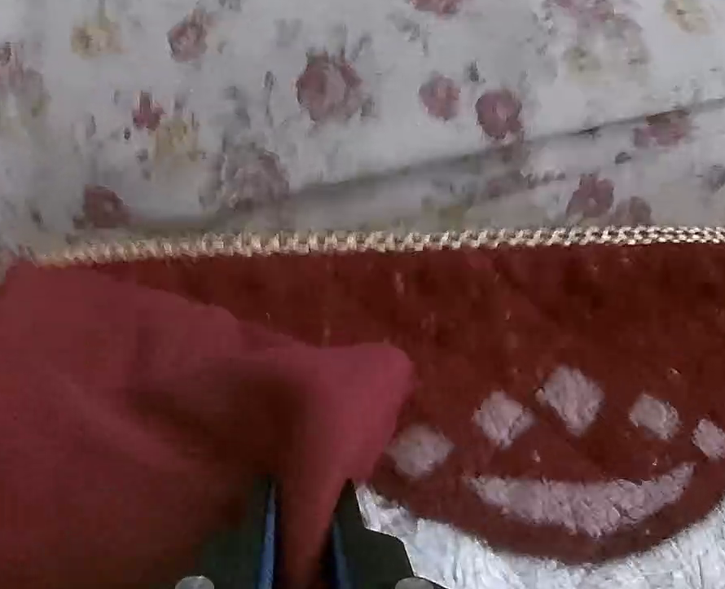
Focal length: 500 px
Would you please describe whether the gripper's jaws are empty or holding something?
The gripper's jaws are holding a piece of plain red cloth.
Give me the depth of the blanket @ x=591, y=583. Give it in inches. Leave out the unit.
4.3
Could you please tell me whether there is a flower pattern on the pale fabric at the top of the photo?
Yes, the pale fabric has a flower pattern.
distance camera the surface at x=318, y=569
Give it in inches. Leave out the unit.
3.5
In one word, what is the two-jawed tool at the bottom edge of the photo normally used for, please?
Gripping
What is the direct line distance between the surface at x=485, y=290 and the blanket @ x=591, y=583, in inches? Leave out the unit.
4.6
How far off is the surface at x=390, y=129 from whoever took this picture, in inches? Leave out the unit.
7.5
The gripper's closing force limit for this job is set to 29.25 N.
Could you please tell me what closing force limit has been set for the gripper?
29.25 N
